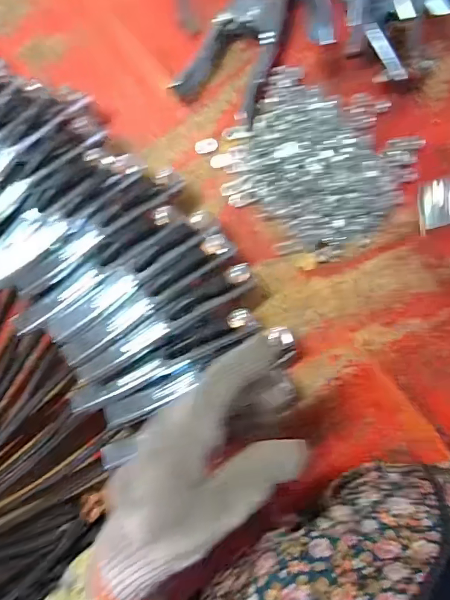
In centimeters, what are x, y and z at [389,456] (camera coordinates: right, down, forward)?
(14.9, 14.2, 40.1)

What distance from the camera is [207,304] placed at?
38.5 cm

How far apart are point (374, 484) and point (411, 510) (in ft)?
0.098

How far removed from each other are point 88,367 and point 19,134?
0.223 metres

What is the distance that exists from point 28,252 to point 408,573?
355mm

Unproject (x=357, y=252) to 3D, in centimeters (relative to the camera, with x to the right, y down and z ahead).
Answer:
(12.1, -4.3, 40.5)

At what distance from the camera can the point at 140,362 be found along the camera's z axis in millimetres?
373

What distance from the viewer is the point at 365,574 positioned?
0.819ft

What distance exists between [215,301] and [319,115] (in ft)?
0.630

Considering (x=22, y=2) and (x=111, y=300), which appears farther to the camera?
(x=22, y=2)

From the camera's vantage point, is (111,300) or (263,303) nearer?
(111,300)

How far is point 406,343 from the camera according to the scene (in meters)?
0.401

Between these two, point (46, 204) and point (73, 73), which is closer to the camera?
point (46, 204)

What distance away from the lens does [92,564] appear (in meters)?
0.280

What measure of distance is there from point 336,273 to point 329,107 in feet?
0.492

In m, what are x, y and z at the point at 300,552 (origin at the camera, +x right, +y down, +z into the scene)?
(0.047, 0.155, 0.273)

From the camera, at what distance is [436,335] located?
394mm

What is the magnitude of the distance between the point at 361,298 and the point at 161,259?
185mm

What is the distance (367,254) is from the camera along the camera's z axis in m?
0.404

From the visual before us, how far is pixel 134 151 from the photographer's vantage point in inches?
16.79

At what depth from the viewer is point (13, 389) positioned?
1.454ft
